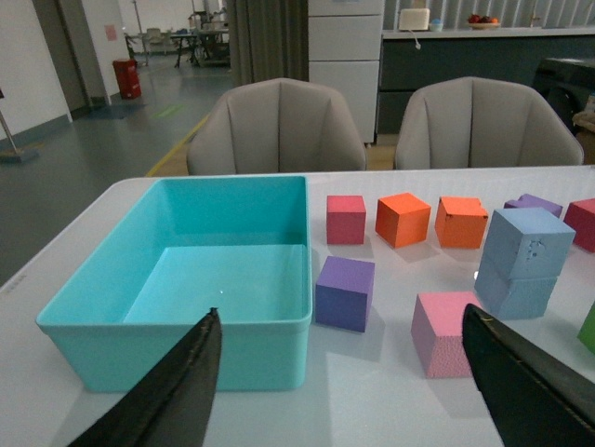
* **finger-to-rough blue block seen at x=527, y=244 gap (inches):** 15
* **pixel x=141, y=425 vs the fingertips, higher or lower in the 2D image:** lower
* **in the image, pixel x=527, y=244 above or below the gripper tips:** above
